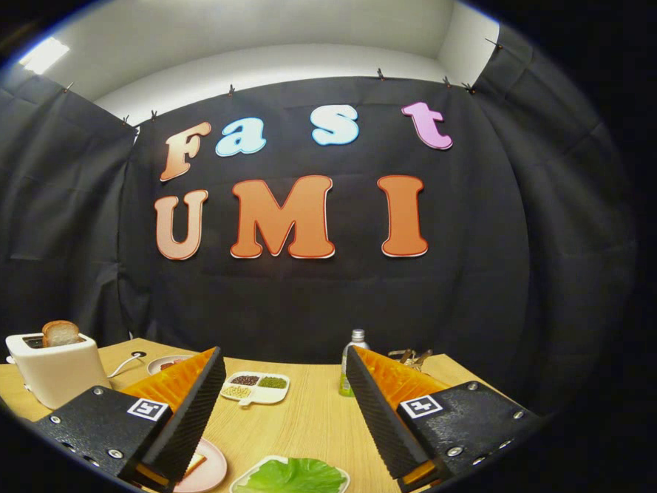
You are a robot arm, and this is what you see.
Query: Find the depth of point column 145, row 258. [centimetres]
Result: Depth: 90.2 cm.
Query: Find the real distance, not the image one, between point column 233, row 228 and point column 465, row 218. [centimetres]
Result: My estimate is 87.6 cm.
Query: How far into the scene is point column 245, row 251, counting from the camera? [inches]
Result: Depth: 32.9 in.
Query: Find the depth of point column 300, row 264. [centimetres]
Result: 81.7 cm.
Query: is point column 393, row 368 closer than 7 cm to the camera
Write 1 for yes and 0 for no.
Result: 0
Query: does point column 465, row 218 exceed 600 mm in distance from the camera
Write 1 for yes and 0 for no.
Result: 1
